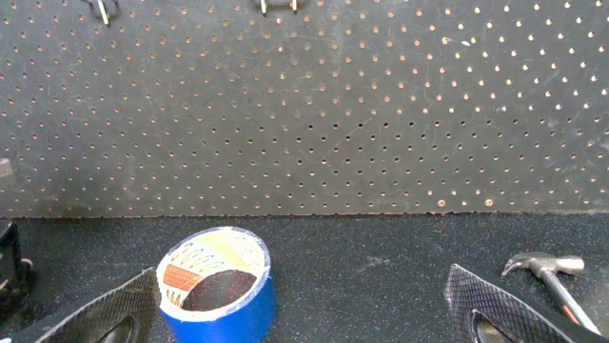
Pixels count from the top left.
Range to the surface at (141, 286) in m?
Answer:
About 0.086 m
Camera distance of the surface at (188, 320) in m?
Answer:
About 0.203 m
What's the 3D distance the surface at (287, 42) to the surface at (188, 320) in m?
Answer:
About 0.246 m
